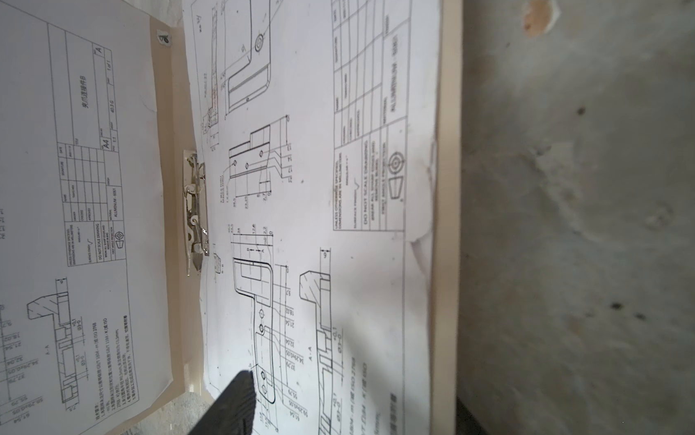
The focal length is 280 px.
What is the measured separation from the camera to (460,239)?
0.089 metres

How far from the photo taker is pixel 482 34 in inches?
3.25

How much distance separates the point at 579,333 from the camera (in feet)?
0.230

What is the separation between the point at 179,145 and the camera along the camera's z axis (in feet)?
0.783

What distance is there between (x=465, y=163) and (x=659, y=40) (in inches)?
1.68

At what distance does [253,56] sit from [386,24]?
9.6 centimetres

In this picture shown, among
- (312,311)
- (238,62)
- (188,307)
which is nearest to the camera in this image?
(312,311)

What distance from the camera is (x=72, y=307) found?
6.75 inches

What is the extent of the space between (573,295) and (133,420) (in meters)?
0.294

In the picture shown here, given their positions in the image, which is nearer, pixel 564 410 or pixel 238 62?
pixel 564 410

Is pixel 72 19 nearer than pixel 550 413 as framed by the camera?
No

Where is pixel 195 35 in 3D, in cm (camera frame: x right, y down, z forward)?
(-11.9, -13.2, 21.5)

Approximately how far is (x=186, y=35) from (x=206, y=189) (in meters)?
0.121

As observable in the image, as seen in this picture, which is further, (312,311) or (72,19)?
(72,19)

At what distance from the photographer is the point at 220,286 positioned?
200 millimetres

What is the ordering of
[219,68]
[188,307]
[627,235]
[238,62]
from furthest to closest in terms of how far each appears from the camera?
[188,307] → [219,68] → [238,62] → [627,235]

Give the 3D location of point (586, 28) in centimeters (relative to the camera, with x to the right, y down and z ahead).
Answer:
(5.6, -4.2, 6.9)

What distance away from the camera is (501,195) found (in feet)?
0.267

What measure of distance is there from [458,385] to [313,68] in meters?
0.123

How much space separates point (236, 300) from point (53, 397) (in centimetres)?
12.5

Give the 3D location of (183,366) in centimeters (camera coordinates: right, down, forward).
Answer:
(-14.9, 12.7, 24.1)

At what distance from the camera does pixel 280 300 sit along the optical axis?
144mm

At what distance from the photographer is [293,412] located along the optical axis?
0.142 m
